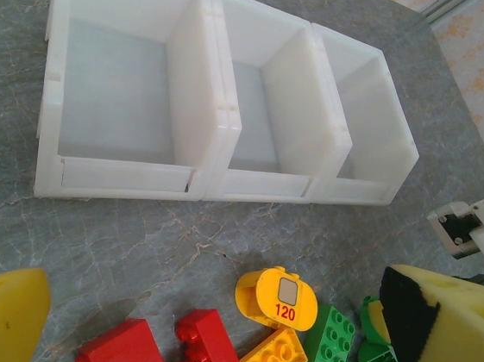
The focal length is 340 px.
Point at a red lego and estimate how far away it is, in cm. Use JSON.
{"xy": [201, 330], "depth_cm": 22.9}
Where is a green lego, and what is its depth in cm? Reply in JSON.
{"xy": [328, 342], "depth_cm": 29.0}
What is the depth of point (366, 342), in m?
0.326
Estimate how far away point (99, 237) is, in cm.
24.9
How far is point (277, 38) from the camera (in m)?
0.356
